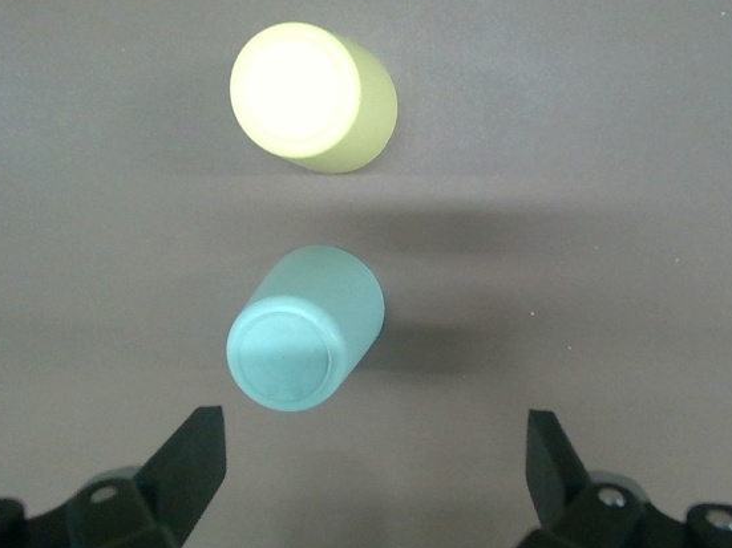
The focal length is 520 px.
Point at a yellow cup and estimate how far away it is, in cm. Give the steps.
Location: (312, 94)
Opposite edges: (287, 159), (338, 37)
Size in the image = sqrt((338 - 287)^2 + (159 - 37)^2) = 132 px
Actual size ≈ 5.6 cm
Distance = focal length * actual size / size in the image = 520 * 5.6 / 132 = 22.1 cm
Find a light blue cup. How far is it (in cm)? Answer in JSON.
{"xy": [312, 319], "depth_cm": 22.9}
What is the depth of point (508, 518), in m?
0.335
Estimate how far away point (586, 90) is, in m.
0.291
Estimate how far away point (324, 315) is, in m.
0.232
